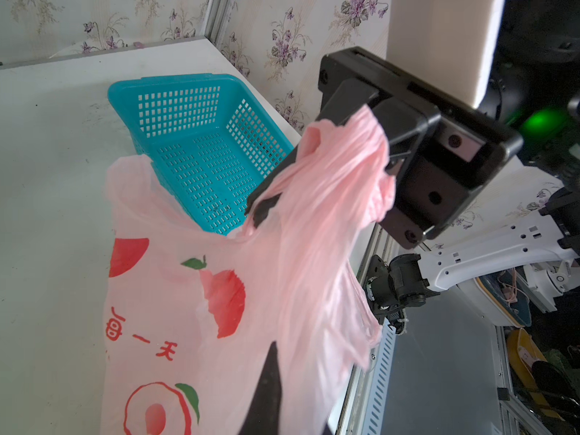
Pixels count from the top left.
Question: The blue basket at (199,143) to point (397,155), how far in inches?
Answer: About 19.2 in apart.

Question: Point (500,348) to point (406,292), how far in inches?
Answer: About 24.2 in apart.

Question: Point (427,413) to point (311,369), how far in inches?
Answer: About 25.0 in apart.

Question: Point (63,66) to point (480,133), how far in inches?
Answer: About 24.9 in apart.

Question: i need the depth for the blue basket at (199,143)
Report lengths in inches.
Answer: 20.2 in.

